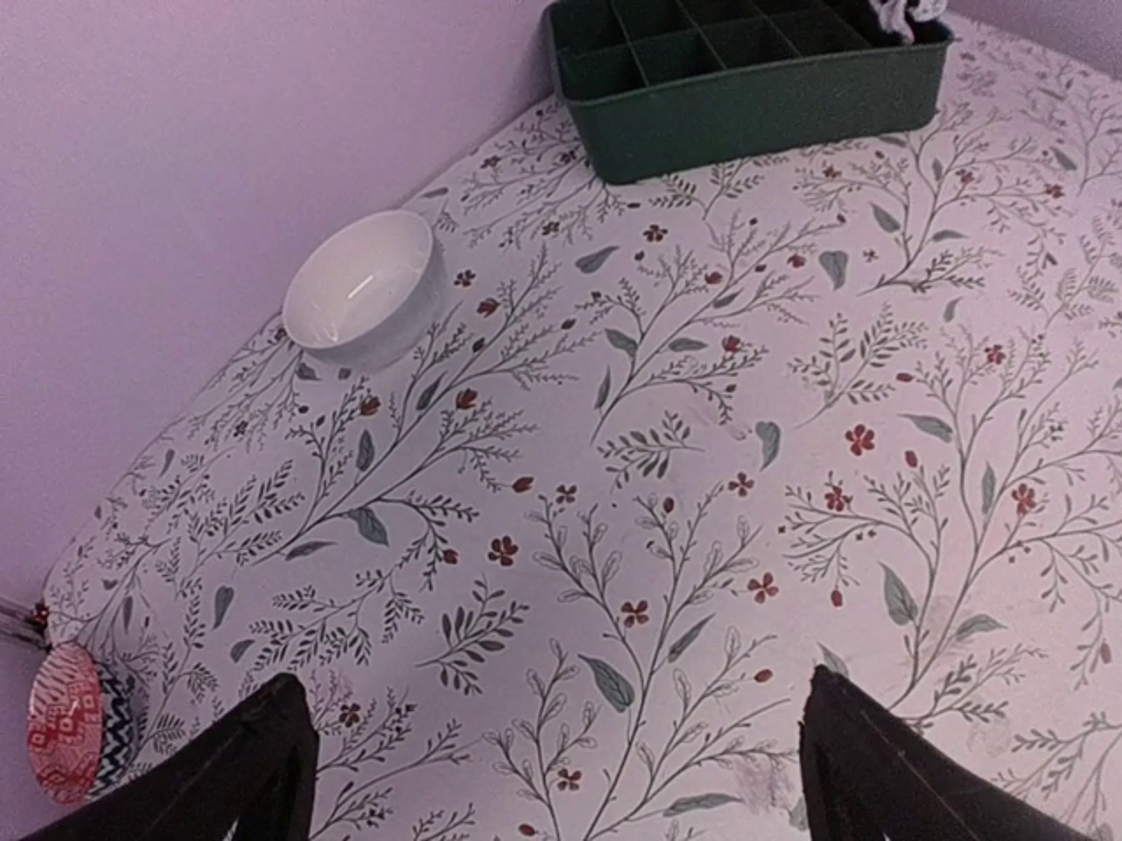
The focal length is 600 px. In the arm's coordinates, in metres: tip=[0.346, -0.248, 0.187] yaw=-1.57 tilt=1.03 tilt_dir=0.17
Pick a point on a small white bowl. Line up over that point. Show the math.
Small white bowl: at (363, 298)
Spot straight below the gripper: (669, 731)
Gap right in the picture ~ -0.190 m
Gap up in the picture ~ 0.283 m
Picture right, in the arm's axes = (cos(yaw), sin(yaw)) = (cos(-1.57), sin(-1.57)) = (0.001, -1.000)
Picture up, in the arm's axes = (-sin(yaw), cos(yaw)) = (1.000, 0.001)
Move = gap right * picture right + gap up * picture up = -0.190 * (0.001, -1.000) + 0.283 * (1.000, 0.001) = (0.283, 0.190) m
New position = tip + move = (0.346, -0.248) + (0.283, 0.190) = (0.629, -0.058) m
Length of the move = sqrt(0.283**2 + 0.190**2) = 0.341 m
Already lined up (within 0.02 m)? 0.341 >= 0.02, so no
